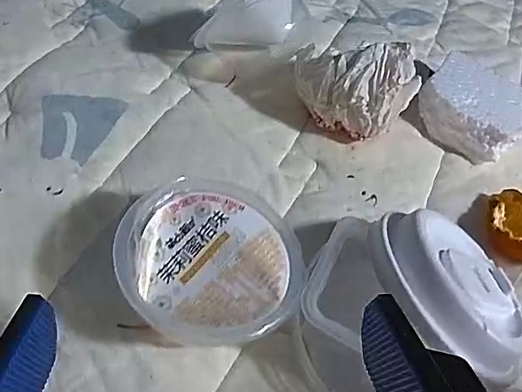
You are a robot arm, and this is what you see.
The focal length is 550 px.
Operator: What distance is the sealed tub from the camera at?
A. 9.6 centimetres
B. 20.0 centimetres
Robot: B
Operator: Determine whether the sealed tub is narrower than 4 centimetres.
A. No
B. Yes
Robot: A
